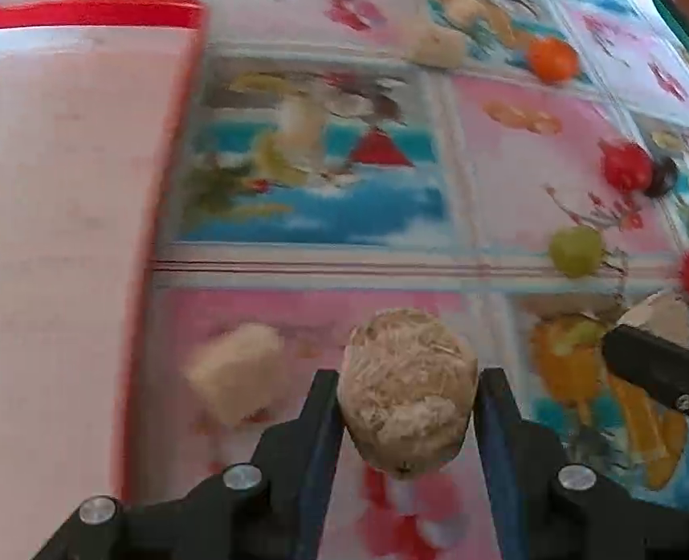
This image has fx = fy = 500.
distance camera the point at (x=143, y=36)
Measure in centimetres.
24.5cm.
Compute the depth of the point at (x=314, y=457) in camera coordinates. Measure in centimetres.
8.9cm.
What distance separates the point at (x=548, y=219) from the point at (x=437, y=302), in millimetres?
83mm.
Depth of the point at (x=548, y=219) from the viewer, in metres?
0.235m.
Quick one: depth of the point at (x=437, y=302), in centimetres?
20.3cm.
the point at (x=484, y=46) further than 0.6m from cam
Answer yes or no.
No.
